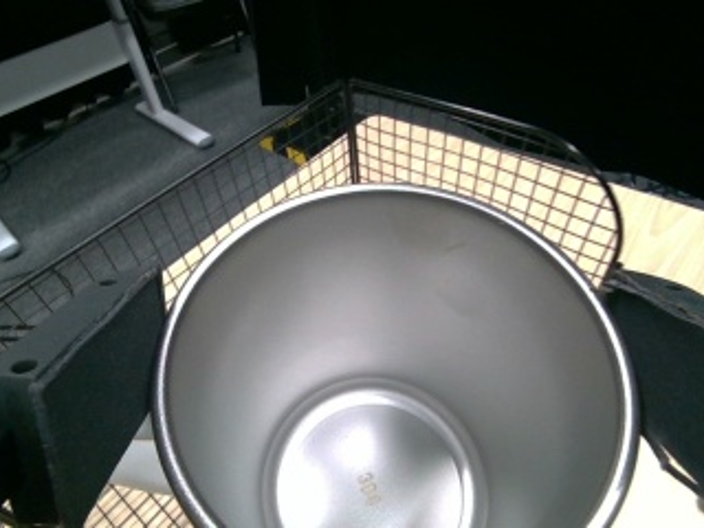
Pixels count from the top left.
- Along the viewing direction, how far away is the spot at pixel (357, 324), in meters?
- 0.115 m
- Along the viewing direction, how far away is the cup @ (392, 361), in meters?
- 0.118 m
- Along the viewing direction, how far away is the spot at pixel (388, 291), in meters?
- 0.113 m
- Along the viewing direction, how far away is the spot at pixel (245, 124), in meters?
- 1.963 m
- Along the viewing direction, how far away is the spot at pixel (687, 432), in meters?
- 0.074 m
